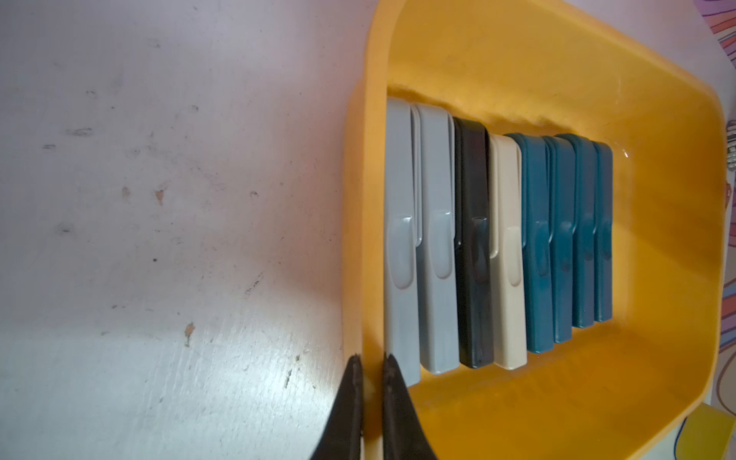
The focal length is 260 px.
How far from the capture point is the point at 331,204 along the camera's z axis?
5.90 inches

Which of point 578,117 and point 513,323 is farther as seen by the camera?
point 578,117

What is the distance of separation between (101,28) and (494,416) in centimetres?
29.6

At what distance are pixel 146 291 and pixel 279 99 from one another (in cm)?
10.7

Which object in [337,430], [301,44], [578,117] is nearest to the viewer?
[337,430]

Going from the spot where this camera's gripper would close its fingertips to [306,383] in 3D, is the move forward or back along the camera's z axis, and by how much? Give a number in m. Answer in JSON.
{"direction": "forward", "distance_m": 0.052}

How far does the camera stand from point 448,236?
0.146 metres

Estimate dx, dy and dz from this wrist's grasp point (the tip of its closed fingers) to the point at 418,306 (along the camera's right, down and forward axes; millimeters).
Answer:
(28, -8, 49)

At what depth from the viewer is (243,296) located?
5.20 inches

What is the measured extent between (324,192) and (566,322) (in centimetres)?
19.8

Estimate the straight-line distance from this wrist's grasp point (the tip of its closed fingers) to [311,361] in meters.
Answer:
0.066

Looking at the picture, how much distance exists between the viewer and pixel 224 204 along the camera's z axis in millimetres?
127

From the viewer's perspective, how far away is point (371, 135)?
0.087m

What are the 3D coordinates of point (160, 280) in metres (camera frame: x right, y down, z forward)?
(-0.095, 0.023, 0.117)

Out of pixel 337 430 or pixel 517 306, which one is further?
pixel 517 306

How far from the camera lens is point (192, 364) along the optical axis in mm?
124

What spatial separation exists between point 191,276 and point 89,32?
10.3 cm

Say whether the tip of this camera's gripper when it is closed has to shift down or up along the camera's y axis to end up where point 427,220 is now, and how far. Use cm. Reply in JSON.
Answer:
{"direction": "up", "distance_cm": 5.3}

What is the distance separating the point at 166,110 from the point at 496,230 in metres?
0.186

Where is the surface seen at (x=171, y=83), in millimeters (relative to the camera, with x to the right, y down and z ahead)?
(-90, -61, 117)

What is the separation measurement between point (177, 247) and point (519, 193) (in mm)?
199

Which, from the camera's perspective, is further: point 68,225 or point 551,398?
point 551,398

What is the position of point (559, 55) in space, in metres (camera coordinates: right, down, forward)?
(0.110, -0.092, 0.148)

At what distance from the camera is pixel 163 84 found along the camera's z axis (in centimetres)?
11.6

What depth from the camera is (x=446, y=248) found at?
0.145 metres

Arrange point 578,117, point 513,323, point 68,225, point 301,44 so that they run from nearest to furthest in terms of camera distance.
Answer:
1. point 68,225
2. point 301,44
3. point 513,323
4. point 578,117

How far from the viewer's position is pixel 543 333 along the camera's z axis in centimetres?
17.9
